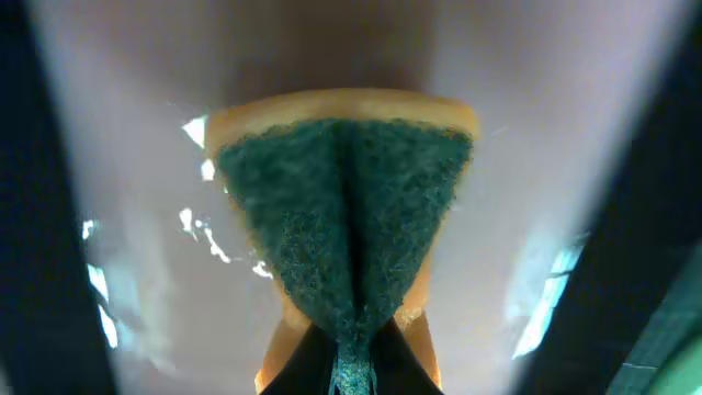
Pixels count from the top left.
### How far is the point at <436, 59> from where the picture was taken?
Approximately 3.8 in.

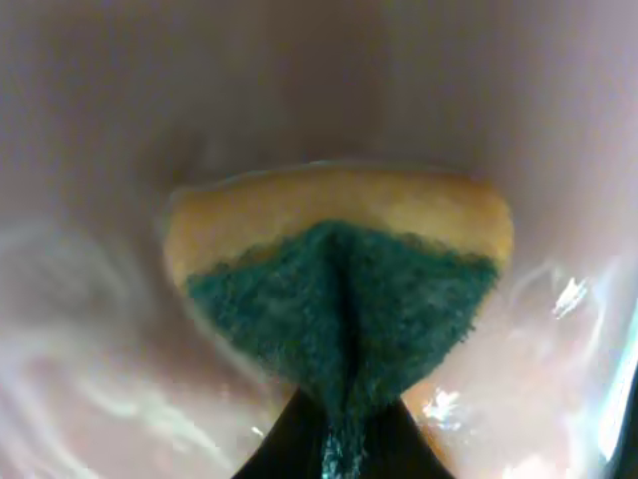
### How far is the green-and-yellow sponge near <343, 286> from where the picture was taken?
Approximately 3.2 in.

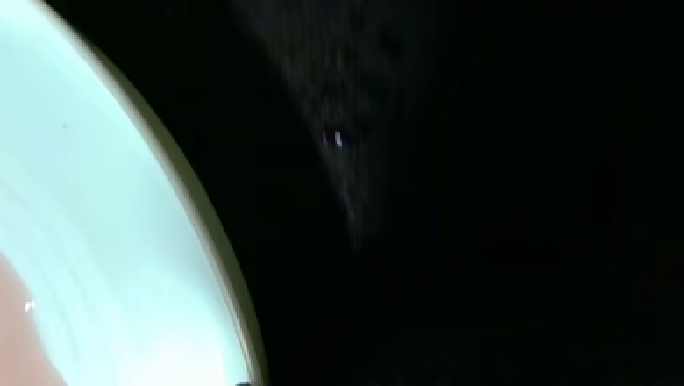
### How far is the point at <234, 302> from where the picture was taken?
Approximately 3.9 in.

